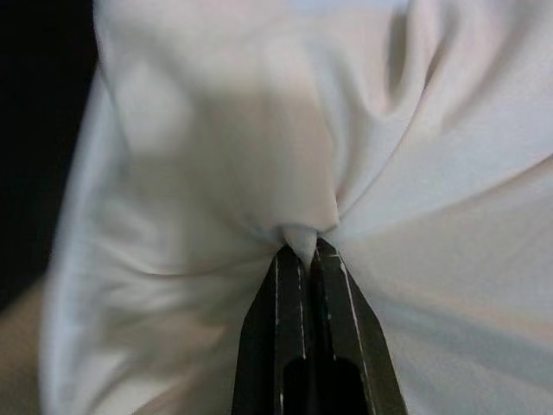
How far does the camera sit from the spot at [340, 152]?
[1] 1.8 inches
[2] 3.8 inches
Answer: 2
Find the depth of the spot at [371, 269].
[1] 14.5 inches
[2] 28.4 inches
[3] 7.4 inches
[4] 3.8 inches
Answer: 4
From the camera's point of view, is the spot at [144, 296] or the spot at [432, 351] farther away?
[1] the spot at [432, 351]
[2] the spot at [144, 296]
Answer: 2
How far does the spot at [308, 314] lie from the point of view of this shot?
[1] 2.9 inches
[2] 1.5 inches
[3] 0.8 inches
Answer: 1
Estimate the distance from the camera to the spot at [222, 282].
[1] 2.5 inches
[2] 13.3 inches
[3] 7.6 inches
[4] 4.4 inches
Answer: 4
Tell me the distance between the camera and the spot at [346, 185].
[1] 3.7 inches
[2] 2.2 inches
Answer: 1
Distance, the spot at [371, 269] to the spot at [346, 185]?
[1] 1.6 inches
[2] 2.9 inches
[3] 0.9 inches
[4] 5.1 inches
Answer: 3
